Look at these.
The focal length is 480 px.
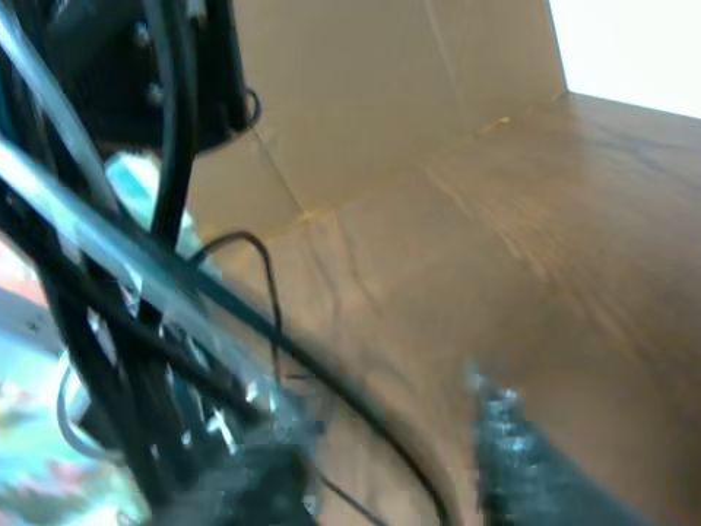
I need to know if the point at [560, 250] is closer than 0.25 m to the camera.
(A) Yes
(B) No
B
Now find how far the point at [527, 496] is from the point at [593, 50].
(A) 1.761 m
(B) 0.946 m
B
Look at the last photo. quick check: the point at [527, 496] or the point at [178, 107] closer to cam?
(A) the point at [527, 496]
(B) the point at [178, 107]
A
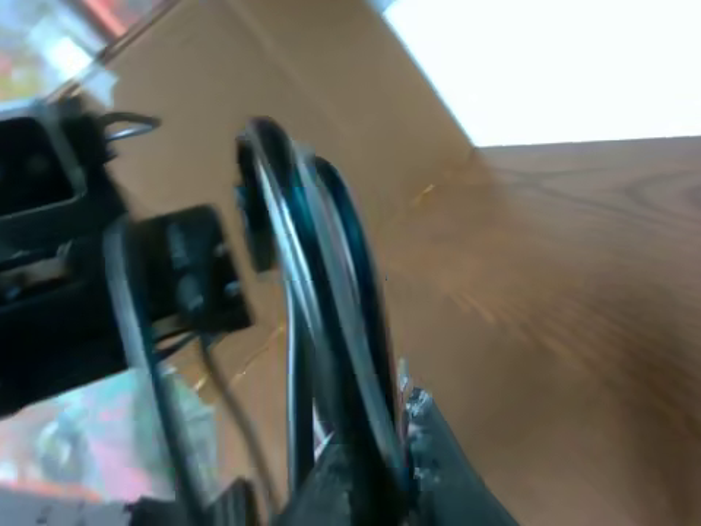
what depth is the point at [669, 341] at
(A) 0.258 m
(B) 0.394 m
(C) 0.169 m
B
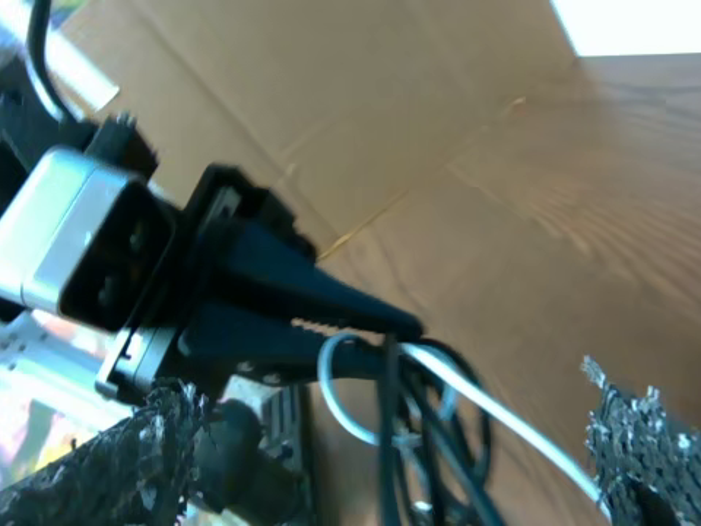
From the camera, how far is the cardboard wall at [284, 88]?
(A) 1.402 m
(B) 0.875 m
B
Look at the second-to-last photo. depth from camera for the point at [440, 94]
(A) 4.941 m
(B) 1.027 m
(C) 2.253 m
B
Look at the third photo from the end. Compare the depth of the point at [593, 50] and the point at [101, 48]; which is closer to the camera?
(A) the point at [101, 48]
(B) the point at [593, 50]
A
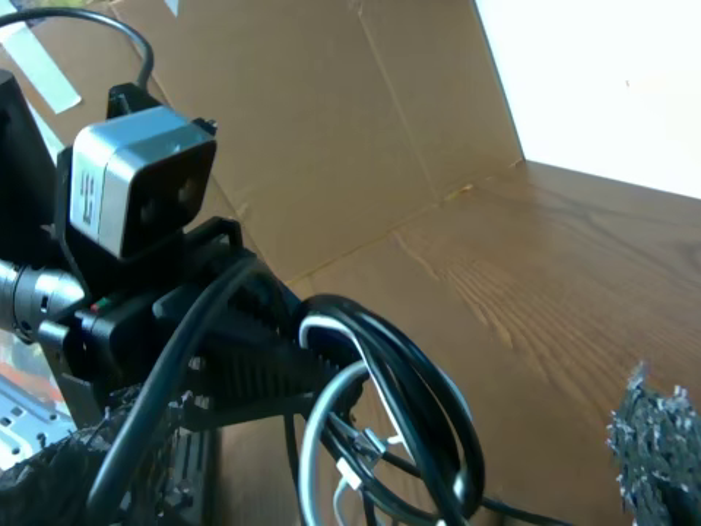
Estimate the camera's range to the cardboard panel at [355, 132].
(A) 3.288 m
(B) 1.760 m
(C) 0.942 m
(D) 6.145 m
C
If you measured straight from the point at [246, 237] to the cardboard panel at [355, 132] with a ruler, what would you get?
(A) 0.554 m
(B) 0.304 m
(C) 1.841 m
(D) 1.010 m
B
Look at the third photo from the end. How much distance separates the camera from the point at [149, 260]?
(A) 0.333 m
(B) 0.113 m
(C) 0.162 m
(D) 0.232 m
D
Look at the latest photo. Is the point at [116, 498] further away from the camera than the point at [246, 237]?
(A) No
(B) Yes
A
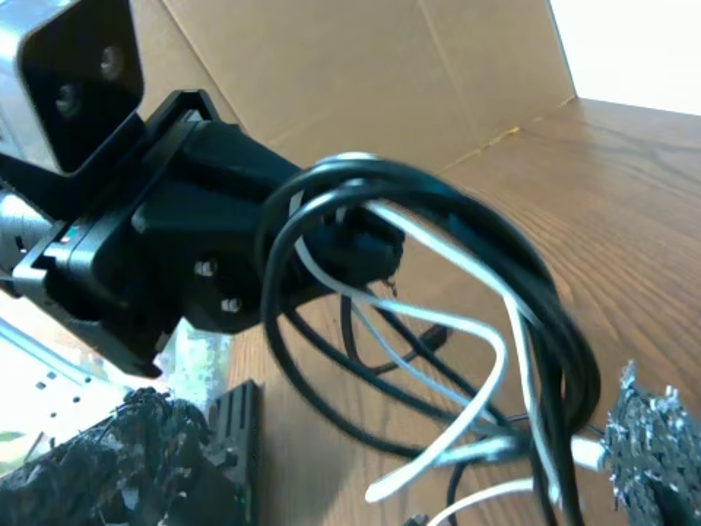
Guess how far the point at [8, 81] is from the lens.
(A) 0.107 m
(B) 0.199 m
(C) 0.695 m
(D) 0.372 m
A
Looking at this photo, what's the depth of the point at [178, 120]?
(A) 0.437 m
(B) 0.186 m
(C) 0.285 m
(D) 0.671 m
B
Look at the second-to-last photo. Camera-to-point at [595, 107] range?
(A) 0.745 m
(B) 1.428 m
A
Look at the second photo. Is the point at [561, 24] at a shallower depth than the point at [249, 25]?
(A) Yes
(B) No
A
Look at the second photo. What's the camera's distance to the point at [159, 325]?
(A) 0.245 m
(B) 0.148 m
A
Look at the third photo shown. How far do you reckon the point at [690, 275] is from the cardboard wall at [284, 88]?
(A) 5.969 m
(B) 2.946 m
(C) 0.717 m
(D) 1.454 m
C
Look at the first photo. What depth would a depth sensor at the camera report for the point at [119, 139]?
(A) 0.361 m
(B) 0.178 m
B
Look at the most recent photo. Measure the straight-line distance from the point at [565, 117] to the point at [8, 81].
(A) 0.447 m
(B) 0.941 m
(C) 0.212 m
B
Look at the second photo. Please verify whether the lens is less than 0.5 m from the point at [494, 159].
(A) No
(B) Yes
A
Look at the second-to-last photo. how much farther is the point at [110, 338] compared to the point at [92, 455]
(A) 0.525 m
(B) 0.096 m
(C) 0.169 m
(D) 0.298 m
B
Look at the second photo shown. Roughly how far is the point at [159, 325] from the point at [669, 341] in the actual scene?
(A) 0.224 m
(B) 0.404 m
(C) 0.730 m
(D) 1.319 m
B
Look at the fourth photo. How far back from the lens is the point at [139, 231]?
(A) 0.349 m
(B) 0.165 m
B
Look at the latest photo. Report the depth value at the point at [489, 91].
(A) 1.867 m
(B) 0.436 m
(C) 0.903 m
C
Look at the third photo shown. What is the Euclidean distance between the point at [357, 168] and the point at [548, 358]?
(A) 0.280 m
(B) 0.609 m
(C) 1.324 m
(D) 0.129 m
B
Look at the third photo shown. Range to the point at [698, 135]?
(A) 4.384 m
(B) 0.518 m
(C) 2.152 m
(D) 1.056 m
B
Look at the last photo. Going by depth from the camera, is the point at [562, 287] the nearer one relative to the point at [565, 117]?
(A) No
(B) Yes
B
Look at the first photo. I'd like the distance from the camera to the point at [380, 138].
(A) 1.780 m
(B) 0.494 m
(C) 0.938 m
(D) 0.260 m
C
